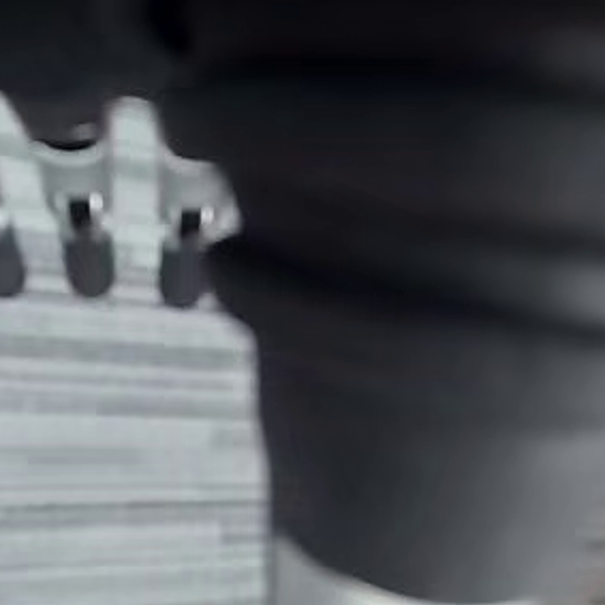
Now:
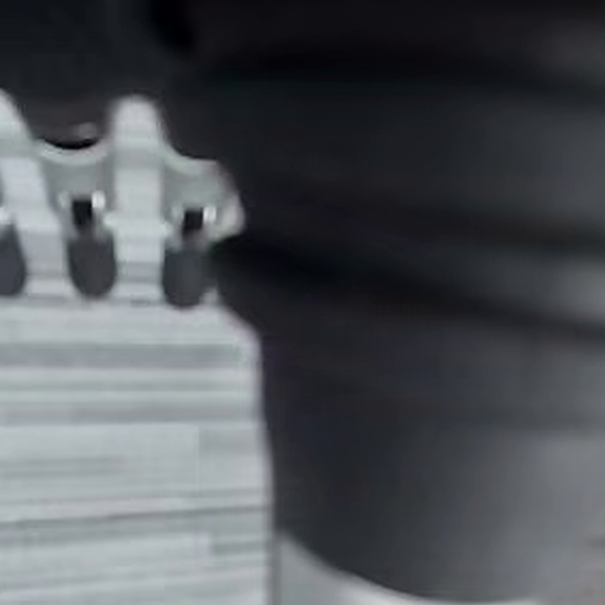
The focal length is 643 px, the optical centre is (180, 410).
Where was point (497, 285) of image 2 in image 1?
on the gripper
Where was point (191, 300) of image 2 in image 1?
on the gripper
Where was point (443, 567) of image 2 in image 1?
on the gripper
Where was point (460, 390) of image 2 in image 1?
on the gripper
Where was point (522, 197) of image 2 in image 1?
on the gripper
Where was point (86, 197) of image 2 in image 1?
on the gripper
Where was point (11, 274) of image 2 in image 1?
on the gripper
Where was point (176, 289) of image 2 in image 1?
on the gripper
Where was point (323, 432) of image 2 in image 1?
on the gripper
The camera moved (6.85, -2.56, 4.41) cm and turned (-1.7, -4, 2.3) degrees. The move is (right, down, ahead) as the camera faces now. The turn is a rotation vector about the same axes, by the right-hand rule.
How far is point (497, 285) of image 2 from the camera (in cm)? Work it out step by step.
Same point in image 1: it moves with the camera, so can't triangulate
Estimated depth: about 5.3 cm
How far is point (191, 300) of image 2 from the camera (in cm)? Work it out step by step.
Same point in image 1: it moves with the camera, so can't triangulate
Estimated depth: about 17.0 cm
